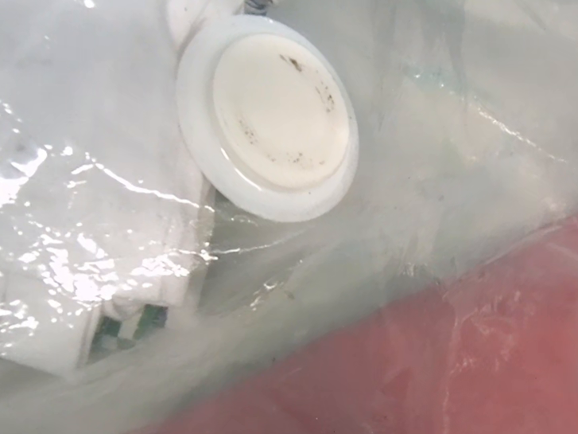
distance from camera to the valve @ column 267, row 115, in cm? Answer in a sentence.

In camera coordinates, the valve @ column 267, row 115 has a depth of 15.5 centimetres.

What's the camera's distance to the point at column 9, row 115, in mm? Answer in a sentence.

The z-distance from the camera to the point at column 9, row 115 is 139 millimetres.

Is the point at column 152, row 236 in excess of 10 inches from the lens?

No.

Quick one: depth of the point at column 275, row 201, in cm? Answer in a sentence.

The range from the camera to the point at column 275, row 201 is 14.8 centimetres.

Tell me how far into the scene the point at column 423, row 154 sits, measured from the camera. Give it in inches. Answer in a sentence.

Looking through the camera, the point at column 423, row 154 is about 8.7 inches away.

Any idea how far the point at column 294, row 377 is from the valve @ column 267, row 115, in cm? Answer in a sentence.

The actual distance between the point at column 294, row 377 and the valve @ column 267, row 115 is close to 6.6 centimetres.

